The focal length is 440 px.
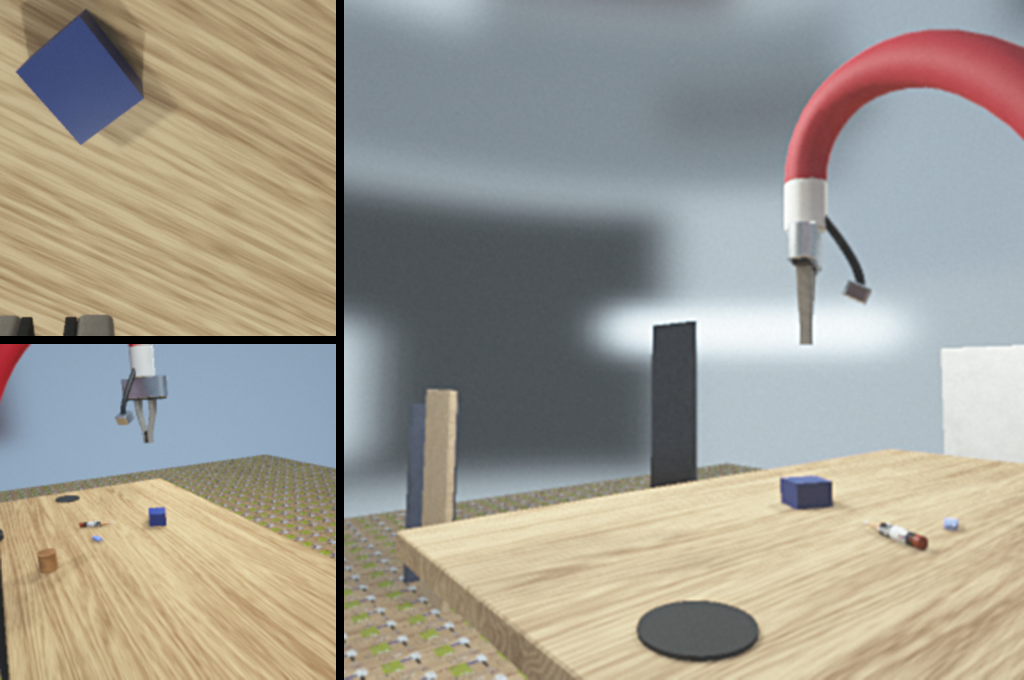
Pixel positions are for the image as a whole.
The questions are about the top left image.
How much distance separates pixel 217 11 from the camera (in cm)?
28.1

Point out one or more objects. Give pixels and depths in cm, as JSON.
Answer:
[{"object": "block", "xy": [82, 78], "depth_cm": 25.5}]

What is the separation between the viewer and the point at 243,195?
34.2cm

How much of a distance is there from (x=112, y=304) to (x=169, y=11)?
24.4cm

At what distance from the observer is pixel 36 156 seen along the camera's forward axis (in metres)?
0.314

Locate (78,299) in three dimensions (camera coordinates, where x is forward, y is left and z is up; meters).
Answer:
(0.376, 0.077, -0.114)

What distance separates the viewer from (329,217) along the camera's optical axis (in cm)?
35.5

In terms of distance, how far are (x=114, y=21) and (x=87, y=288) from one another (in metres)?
0.219

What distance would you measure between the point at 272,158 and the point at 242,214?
5.0 cm

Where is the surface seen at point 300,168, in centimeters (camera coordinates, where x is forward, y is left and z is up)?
(33.5, -9.4, 0.0)

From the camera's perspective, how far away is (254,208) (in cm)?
34.7

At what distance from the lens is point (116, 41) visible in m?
0.284

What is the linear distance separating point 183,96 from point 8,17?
0.124m

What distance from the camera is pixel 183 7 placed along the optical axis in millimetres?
279

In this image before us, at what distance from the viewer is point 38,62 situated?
249mm
